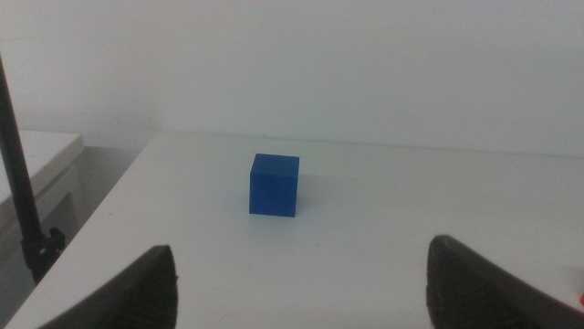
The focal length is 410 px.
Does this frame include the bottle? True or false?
False.
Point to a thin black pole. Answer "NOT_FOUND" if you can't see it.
[22, 197]
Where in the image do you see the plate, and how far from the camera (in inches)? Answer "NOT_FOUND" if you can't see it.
NOT_FOUND
